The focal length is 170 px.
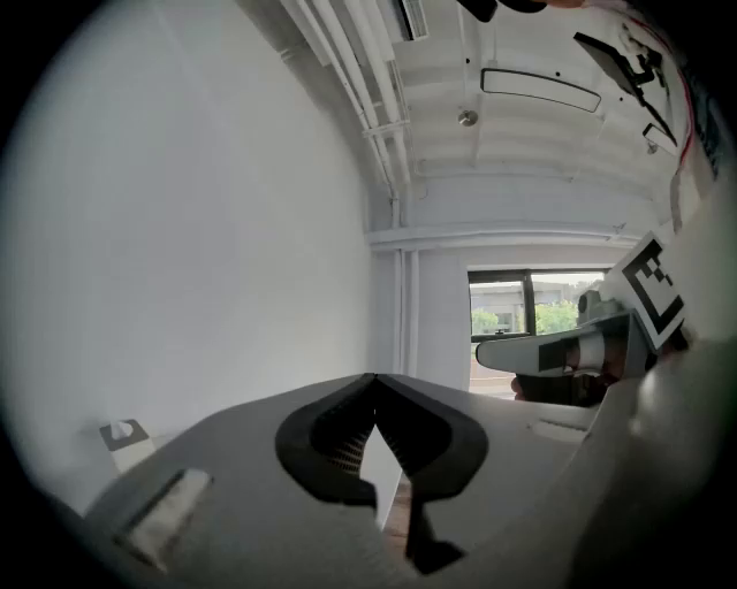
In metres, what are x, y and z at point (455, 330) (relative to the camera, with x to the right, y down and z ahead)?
(0.953, 0.438, 1.792)

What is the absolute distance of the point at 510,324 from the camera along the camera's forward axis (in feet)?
6.114

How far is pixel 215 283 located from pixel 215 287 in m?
0.011

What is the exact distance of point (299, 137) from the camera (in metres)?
0.791

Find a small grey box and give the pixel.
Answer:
(123, 435)

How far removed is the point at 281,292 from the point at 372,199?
1.834 m

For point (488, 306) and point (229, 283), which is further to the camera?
point (488, 306)

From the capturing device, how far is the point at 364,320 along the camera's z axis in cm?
168.7

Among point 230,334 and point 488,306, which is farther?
point 488,306

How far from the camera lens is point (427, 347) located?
5.970 ft

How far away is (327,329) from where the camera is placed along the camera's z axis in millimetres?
1088

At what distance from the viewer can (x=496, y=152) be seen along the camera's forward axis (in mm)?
1658

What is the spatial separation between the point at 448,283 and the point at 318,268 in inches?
59.35

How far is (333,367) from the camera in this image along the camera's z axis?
1.116 meters

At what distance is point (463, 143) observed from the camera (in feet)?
5.420

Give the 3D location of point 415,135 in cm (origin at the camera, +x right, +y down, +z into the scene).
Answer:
(55.6, -192.1, 166.5)

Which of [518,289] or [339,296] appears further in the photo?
[518,289]

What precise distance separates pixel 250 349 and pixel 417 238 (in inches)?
67.13
